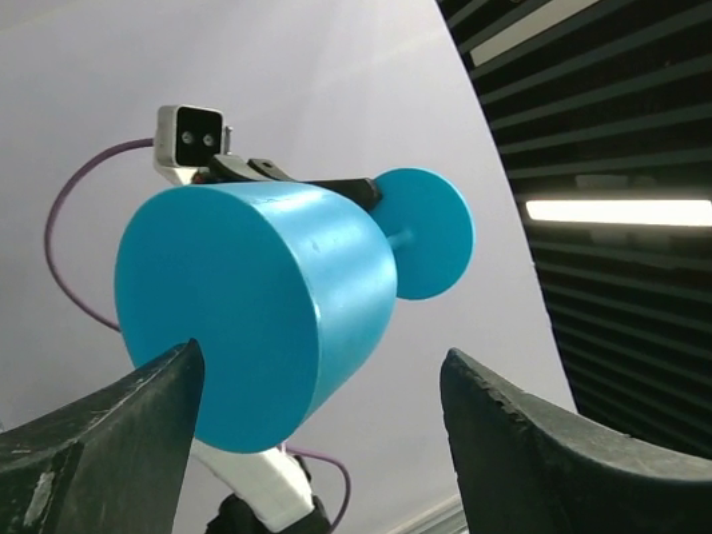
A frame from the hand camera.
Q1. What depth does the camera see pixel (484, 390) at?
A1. ~11.0 cm

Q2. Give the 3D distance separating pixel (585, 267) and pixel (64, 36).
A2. ~248.6 cm

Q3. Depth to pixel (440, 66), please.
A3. ~86.7 cm

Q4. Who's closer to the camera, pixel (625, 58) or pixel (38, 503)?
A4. pixel (38, 503)

